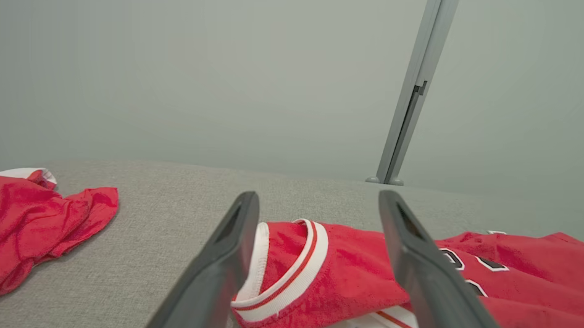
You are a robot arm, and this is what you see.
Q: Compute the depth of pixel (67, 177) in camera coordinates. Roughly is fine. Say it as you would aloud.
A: Forty-one centimetres.
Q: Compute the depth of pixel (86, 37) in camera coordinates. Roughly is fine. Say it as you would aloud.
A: Sixty-three centimetres.
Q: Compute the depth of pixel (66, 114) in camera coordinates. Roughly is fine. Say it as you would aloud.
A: Seventy centimetres.
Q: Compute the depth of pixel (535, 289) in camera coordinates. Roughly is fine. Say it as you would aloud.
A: Twenty-three centimetres.
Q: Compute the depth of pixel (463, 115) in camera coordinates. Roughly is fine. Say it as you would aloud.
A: Seventy-two centimetres.
